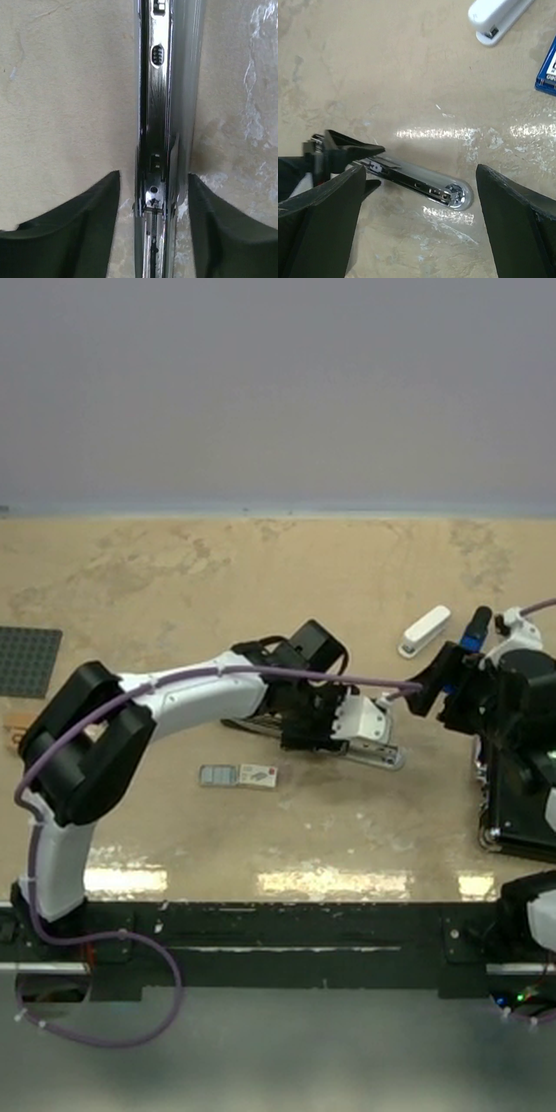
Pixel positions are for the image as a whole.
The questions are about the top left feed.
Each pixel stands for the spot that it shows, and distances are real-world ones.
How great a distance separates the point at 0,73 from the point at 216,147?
147mm

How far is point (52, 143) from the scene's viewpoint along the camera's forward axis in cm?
17.8

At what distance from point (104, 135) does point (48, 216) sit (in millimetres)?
85

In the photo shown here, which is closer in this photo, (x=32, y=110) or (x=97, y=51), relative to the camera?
(x=97, y=51)

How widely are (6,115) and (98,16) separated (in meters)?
0.094

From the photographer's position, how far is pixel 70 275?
2.85 inches

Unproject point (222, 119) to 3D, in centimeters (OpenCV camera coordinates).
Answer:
(4.9, -1.2, 14.1)

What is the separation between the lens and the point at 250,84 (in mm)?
130

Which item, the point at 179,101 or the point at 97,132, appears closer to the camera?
the point at 179,101

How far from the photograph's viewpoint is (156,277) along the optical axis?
0.156 meters

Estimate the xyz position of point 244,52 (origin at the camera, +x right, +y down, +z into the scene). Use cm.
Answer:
(5.6, -4.6, 12.7)

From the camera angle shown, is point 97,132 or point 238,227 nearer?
point 238,227

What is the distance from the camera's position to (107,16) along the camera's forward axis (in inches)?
5.54

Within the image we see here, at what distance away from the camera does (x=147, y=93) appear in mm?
118

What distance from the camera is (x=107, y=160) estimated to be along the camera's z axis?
170 millimetres

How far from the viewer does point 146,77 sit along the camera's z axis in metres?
0.115

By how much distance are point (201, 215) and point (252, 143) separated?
0.068 metres
